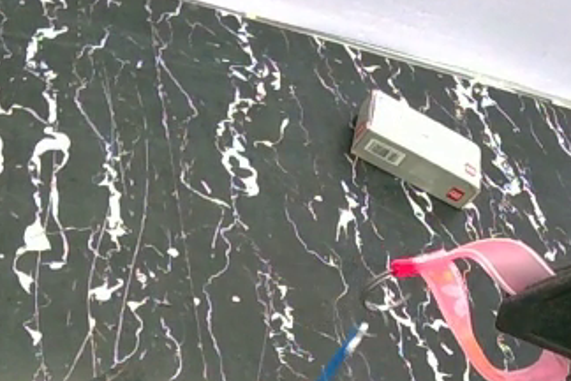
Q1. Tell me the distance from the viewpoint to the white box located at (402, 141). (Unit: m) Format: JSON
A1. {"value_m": 0.567}

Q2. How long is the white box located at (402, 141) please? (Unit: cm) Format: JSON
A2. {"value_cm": 11.7}

